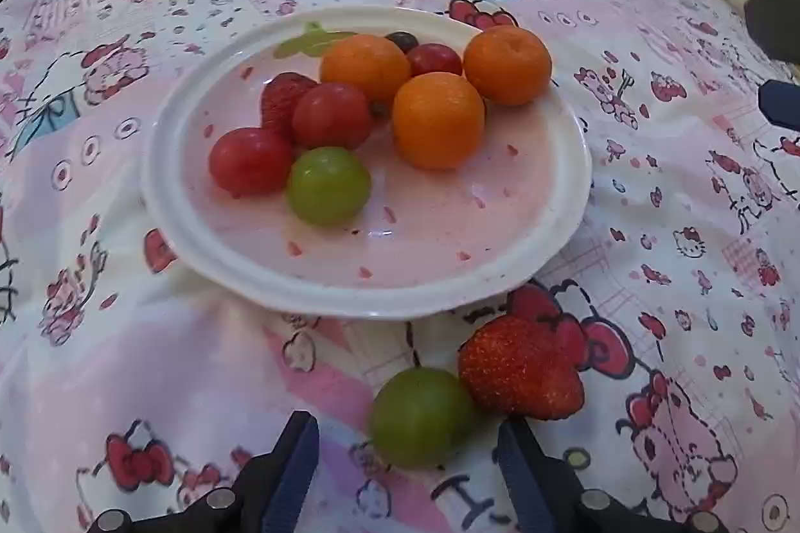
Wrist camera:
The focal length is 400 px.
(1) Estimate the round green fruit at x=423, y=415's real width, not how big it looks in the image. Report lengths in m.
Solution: 0.032 meters
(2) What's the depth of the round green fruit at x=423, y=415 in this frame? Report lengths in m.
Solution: 0.110 meters
